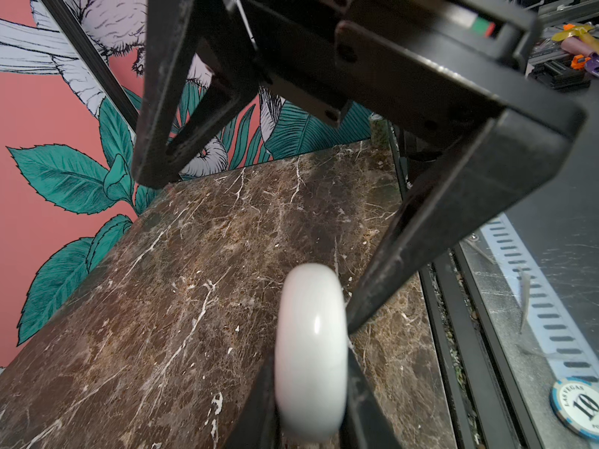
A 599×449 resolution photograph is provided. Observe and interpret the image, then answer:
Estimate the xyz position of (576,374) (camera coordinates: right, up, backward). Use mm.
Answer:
(248, -125, -218)

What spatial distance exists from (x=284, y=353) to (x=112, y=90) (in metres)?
0.972

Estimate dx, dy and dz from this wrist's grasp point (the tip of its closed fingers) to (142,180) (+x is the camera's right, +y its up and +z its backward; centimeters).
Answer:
(-6.8, 6.5, -0.9)

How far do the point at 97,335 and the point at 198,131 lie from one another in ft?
1.646

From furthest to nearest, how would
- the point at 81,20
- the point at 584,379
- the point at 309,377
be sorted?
the point at 81,20 → the point at 584,379 → the point at 309,377

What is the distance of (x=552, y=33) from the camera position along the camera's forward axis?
68.0 cm

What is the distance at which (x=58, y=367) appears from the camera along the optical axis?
0.435 m

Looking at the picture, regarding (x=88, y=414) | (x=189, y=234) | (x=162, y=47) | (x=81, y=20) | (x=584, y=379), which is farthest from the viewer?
(x=81, y=20)

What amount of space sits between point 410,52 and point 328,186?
1.593 feet

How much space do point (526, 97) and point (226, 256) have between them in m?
0.485

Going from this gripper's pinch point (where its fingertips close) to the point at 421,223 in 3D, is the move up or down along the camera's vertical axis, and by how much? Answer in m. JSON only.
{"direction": "up", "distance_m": 0.048}

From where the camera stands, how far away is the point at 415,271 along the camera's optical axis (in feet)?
0.245

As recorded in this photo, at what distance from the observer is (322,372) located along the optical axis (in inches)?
2.54

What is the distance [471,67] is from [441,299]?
0.306m

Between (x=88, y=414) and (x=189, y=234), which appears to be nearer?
(x=88, y=414)

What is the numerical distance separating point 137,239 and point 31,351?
0.263m

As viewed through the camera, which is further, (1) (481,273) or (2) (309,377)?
(1) (481,273)

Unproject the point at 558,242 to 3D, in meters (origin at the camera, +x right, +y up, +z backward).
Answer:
(0.322, -0.021, -0.299)

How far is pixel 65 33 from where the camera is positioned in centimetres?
68.3

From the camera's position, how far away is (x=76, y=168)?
0.668 m

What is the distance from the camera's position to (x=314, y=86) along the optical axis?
118 millimetres

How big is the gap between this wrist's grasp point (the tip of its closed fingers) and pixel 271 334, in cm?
27.0

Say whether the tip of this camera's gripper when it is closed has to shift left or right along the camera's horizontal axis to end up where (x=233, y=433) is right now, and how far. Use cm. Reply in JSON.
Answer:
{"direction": "left", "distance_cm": 2.0}

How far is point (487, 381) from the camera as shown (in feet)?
0.775

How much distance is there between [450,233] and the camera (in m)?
0.069

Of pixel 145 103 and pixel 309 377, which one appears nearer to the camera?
pixel 309 377

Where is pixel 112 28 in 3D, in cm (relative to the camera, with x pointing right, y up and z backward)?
(-49.1, 48.7, -67.6)
